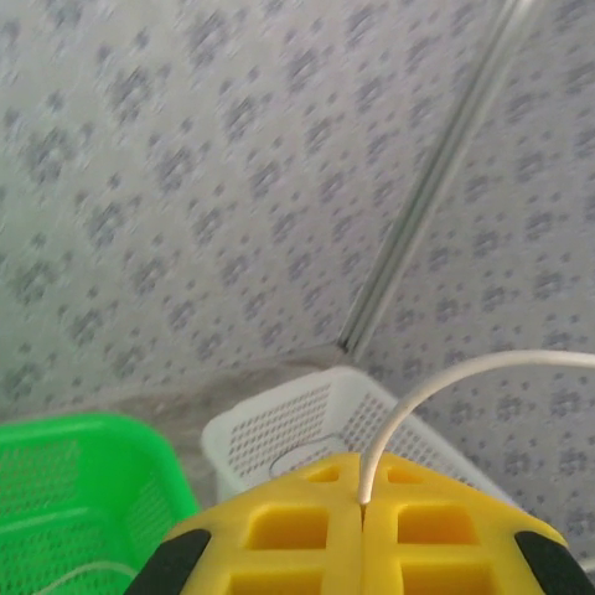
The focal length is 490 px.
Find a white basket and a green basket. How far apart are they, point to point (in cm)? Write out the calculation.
White basket: pixel (316, 415), depth ~ 63.7 cm
Green basket: pixel (57, 495), depth ~ 44.1 cm
Difference across the image ~ 22.5 cm
Depth difference = 63.7 - 44.1 = 19.6 cm
Straight-line distance = sqrt(difference across the image**2 + depth difference**2) = sqrt(22.5**2 + 19.6**2) = 29.8 cm
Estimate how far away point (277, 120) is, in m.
0.545
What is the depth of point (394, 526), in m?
0.065
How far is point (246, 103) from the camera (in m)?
0.506
